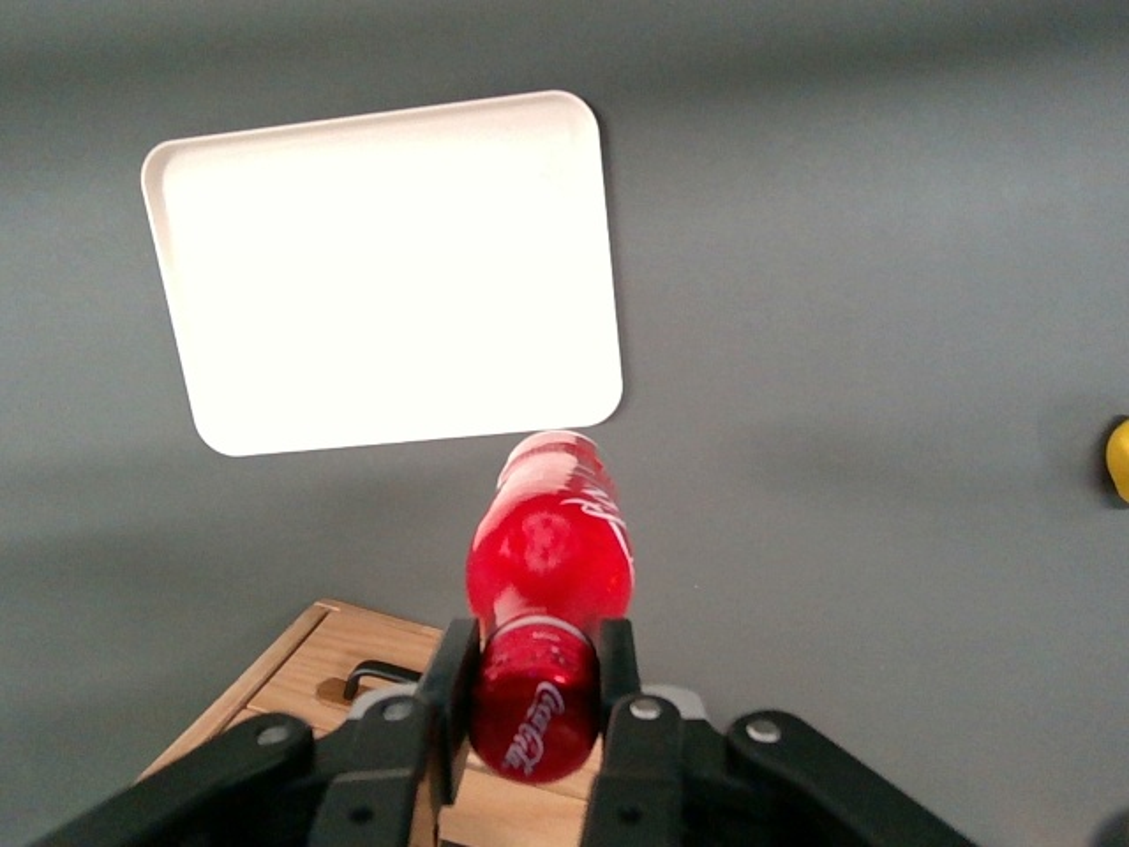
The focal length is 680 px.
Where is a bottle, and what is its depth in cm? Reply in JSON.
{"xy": [547, 562], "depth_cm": 17.8}
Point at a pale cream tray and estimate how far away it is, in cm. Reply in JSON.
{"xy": [388, 265], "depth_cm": 56.3}
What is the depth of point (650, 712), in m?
0.11
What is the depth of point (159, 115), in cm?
54.7
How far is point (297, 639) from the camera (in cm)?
56.9
